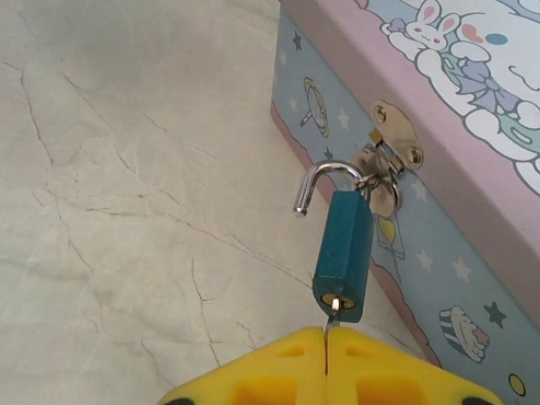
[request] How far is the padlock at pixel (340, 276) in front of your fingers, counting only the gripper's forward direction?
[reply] Looks like 0.008 meters.
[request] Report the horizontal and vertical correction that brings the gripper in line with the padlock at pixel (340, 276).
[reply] Move 0.003 meters to the right and 0.014 meters up.
